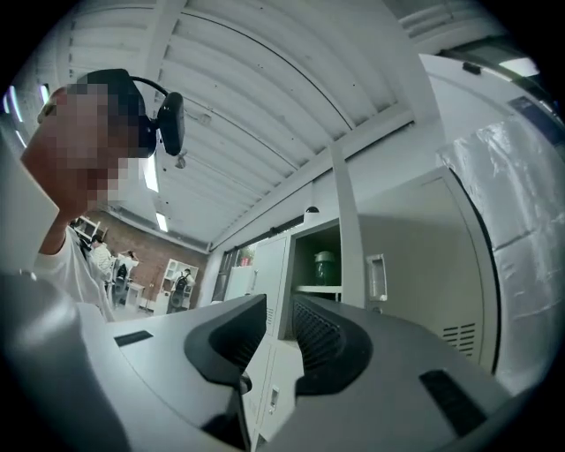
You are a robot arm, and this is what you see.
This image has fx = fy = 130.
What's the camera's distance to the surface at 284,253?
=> Somewhere near 58.1 cm.
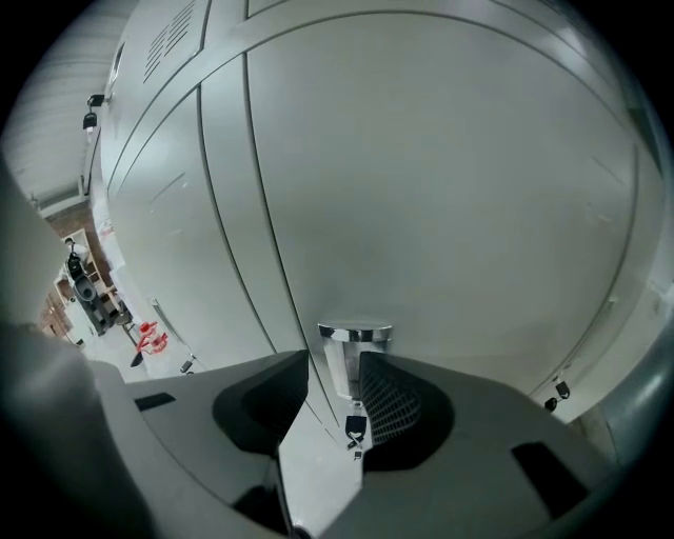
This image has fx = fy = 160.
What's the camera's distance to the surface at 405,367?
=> Somewhere near 6.7 cm.
